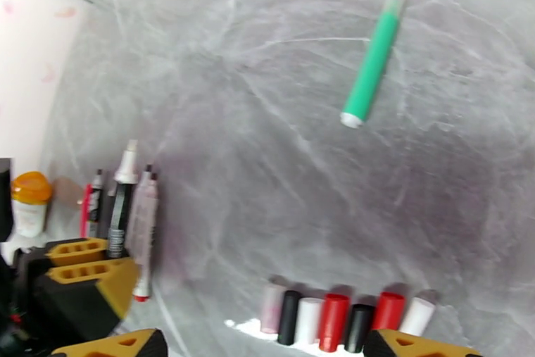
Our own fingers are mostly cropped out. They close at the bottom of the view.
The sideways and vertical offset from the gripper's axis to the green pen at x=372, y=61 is 0.072 metres to the right and 0.087 metres up.
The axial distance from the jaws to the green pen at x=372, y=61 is 0.147 metres.
